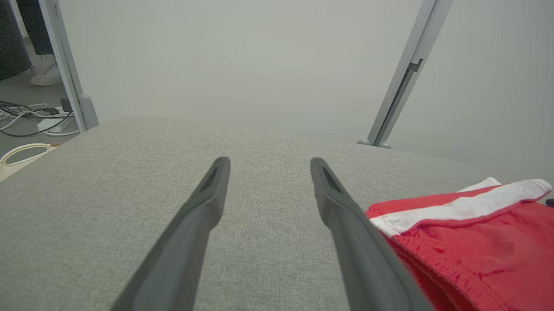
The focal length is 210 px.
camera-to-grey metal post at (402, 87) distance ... 614 mm.
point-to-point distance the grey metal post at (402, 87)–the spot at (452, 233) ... 545 mm.
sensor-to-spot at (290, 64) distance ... 597 mm.
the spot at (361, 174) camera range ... 301 mm.
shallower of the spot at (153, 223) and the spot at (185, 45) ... The spot at (153, 223).
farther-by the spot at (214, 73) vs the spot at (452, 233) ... 450 mm.
